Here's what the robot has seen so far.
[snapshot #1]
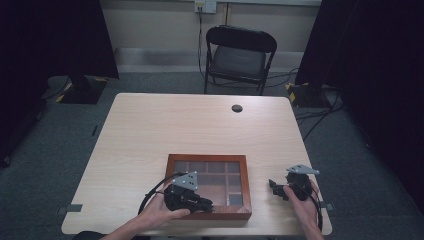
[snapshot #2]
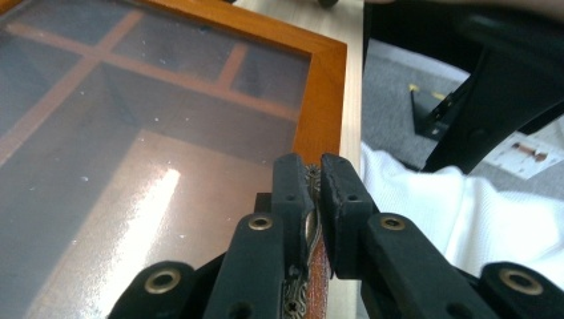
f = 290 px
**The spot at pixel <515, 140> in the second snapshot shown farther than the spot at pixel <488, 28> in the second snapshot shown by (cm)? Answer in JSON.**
{"answer_cm": 98.0}

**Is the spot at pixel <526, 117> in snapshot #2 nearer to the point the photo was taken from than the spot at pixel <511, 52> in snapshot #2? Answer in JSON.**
{"answer": false}

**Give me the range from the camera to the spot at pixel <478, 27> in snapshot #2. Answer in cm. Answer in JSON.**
{"answer_cm": 26.8}

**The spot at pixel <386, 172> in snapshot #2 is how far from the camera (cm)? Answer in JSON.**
{"answer_cm": 28.1}

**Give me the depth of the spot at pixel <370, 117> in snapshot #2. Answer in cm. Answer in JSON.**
{"answer_cm": 144.6}

